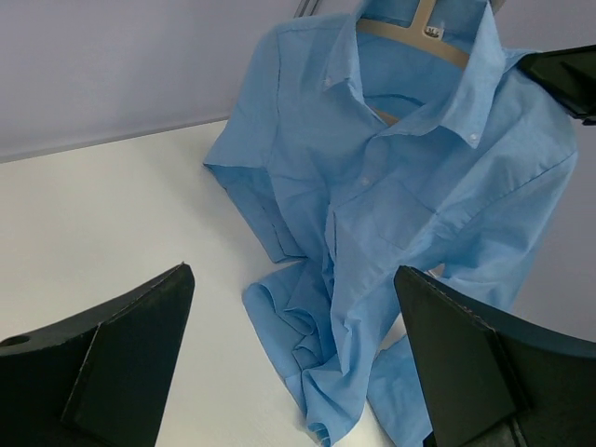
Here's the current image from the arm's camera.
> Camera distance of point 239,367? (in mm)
498
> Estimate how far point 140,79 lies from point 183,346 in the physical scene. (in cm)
46.3
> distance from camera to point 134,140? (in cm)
69.1
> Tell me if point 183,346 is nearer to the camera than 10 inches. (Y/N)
N
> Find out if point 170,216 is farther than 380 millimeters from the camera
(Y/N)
Y
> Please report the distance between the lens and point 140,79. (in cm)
63.3
